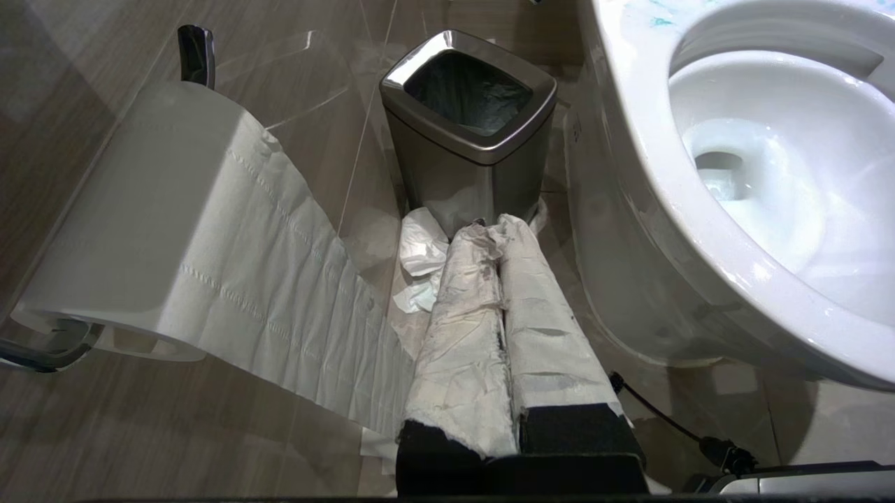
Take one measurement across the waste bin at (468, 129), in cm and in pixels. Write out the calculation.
Real size ~ 25.2 cm
Opposite edges: (394, 145), (553, 111)
Apparent size = sqrt((553 - 394)**2 + (145 - 111)**2) = 163 px
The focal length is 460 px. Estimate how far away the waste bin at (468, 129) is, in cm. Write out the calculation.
Depth = focal length * real size / apparent size = 460 * 25.2 / 163 = 71.1 cm
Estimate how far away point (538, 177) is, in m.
0.796
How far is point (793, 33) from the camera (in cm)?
54.9
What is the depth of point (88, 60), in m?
0.234
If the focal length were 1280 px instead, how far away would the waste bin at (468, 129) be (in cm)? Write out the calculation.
Depth = focal length * real size / apparent size = 1280 * 25.2 / 163 = 197.9 cm
